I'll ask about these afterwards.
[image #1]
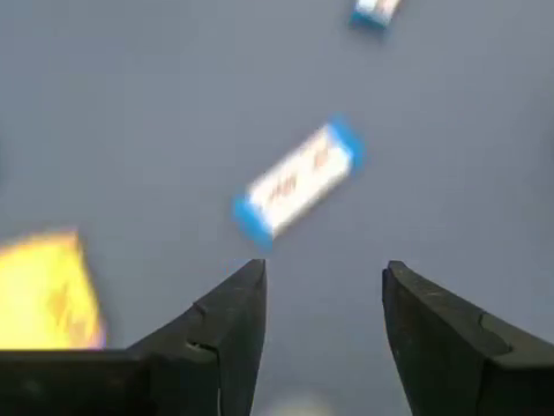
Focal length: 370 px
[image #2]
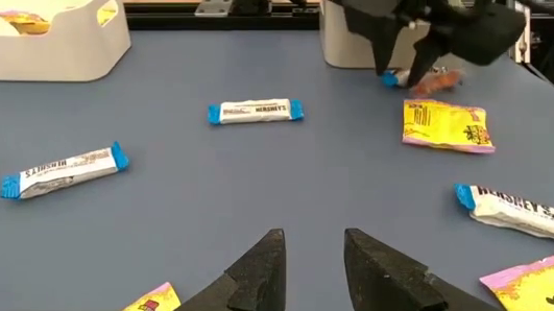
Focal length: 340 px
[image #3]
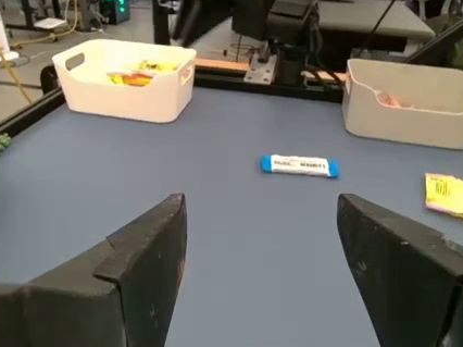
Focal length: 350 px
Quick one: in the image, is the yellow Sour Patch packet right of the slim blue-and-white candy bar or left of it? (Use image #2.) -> right
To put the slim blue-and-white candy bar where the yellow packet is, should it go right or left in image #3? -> right
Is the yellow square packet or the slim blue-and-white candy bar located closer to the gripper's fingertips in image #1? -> slim blue-and-white candy bar
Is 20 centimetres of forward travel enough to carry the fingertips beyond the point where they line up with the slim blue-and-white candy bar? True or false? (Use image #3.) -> False.
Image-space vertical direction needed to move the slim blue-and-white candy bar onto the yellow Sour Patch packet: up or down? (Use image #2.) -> up
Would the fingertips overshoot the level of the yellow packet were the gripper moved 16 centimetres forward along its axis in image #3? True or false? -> False.
